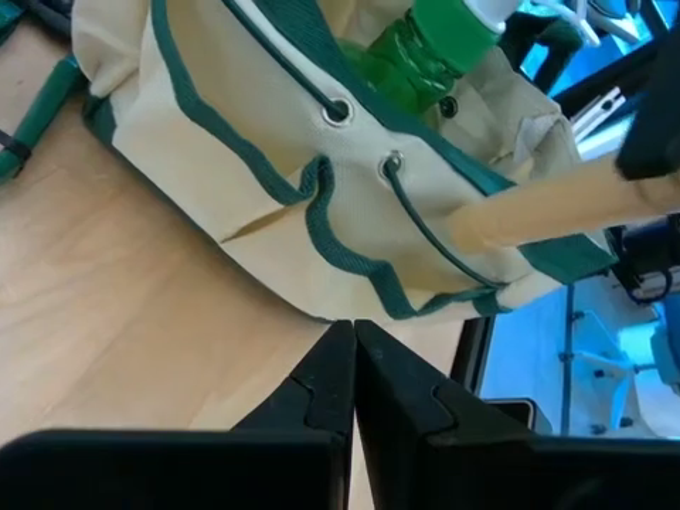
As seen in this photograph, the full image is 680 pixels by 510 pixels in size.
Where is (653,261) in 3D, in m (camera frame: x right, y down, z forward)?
(0.416, 0.009, 0.637)

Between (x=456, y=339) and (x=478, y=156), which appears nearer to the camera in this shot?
(x=478, y=156)

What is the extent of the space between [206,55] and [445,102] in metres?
0.110

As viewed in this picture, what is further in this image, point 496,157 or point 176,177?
point 496,157

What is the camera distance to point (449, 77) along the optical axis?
18.1cm

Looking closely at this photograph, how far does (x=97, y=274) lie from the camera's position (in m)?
0.182

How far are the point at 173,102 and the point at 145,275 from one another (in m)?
0.080

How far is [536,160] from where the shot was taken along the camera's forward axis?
20.4 cm

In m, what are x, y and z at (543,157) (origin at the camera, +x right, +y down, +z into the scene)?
(0.086, -0.041, 0.202)

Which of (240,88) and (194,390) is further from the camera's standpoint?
(194,390)

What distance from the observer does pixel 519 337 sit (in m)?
2.211

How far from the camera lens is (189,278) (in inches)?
8.31

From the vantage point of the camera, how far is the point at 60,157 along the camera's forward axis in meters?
0.187

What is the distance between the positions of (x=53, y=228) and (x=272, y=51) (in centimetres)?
11.6

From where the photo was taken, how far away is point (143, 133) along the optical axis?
0.552 ft

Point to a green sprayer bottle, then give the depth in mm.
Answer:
(431, 44), 172 mm

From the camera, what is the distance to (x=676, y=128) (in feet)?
0.268

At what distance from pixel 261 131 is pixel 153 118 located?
0.146ft
